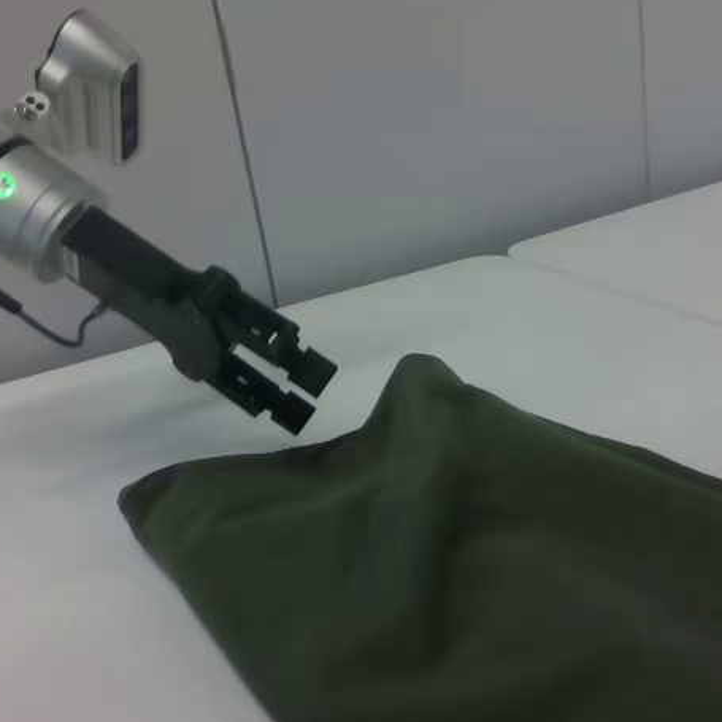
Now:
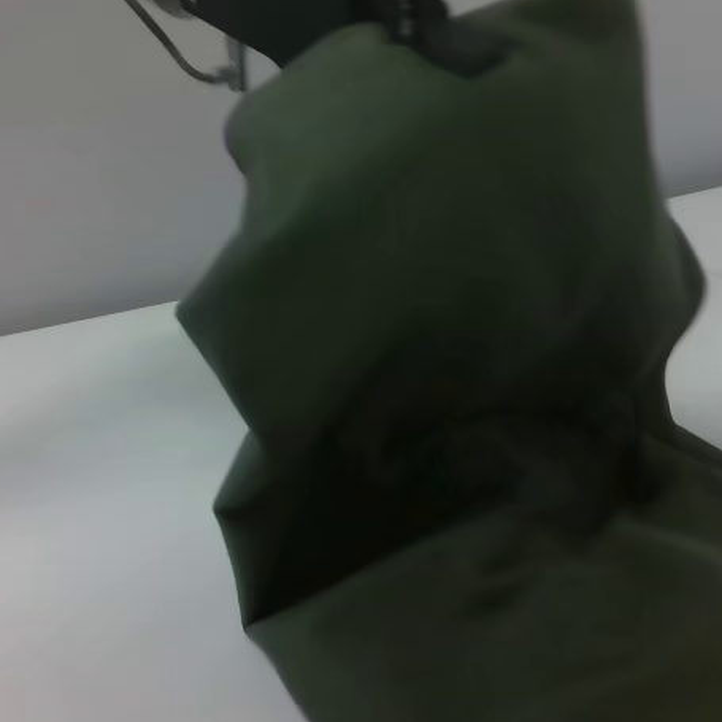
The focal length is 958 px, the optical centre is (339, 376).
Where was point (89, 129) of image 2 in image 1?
hidden
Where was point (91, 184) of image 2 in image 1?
hidden
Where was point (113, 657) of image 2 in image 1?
out of view
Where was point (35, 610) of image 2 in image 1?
out of view
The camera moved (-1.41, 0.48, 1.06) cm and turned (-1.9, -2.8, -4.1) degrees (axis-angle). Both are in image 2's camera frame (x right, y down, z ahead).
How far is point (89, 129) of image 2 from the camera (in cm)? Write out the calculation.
Same point in image 1: hidden, so can't triangulate
Depth by eye ≈ 72.7 cm
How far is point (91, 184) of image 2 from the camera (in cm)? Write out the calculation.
Same point in image 1: hidden, so can't triangulate
Depth by eye ≈ 74.0 cm
